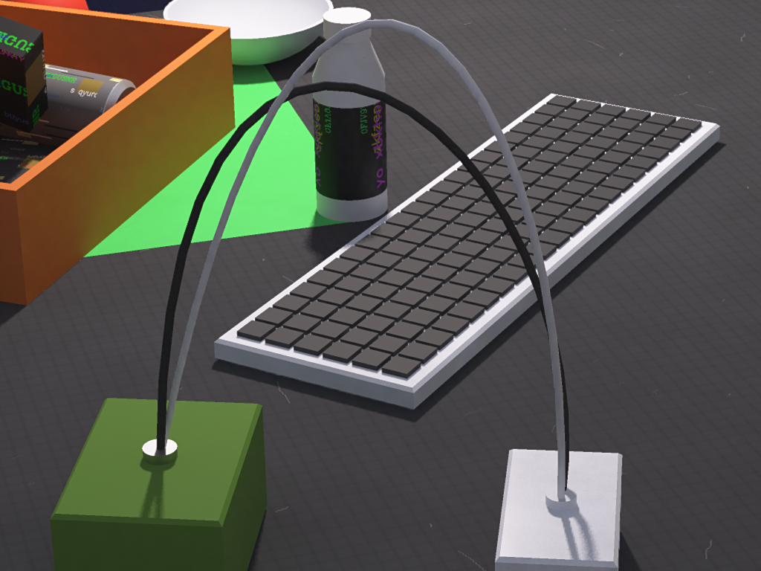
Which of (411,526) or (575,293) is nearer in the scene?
(411,526)

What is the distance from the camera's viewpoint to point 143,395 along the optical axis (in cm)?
128.7

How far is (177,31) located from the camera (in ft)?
5.304

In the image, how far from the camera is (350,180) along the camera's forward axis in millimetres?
1479

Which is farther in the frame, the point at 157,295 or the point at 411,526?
the point at 157,295

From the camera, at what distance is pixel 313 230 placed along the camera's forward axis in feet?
4.862

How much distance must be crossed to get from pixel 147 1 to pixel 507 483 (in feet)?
11.236

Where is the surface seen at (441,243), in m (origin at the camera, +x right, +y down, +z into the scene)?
(0.038, -0.026, 1.419)

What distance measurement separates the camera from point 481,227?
1439 mm

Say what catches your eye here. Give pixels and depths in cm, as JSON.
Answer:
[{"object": "bottle", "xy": [349, 126], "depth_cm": 146.2}, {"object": "bowl", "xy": [257, 23], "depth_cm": 181.4}]

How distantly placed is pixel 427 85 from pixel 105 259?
0.359m

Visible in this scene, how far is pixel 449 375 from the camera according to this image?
129.4 centimetres

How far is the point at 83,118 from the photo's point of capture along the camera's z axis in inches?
59.78

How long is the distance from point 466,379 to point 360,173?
0.228m

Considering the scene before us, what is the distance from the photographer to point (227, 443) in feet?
3.654

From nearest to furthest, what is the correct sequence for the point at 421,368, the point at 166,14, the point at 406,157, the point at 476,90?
the point at 476,90 < the point at 421,368 < the point at 406,157 < the point at 166,14

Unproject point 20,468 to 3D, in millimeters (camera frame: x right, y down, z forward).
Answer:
(-189, 96, 1218)

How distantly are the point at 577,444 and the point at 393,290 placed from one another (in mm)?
184
